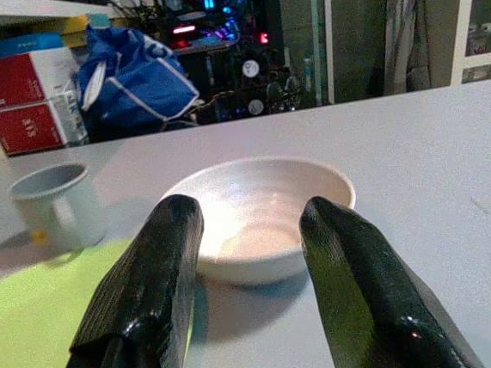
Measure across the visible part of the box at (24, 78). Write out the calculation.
Real size ≈ 9.9 cm
Opposite edges: (20, 54), (29, 102)
Size in the image = sqrt((29 - 20)^2 + (102 - 54)^2) = 49 px
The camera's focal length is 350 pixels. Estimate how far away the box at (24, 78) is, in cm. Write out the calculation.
Distance = focal length * real size / size in the image = 350 * 9.9 / 49 = 70.7 cm
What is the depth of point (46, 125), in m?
0.779
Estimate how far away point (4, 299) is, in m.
0.303
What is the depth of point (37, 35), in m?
0.767
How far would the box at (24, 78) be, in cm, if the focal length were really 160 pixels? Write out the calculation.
Distance = focal length * real size / size in the image = 160 * 9.9 / 49 = 32.3 cm
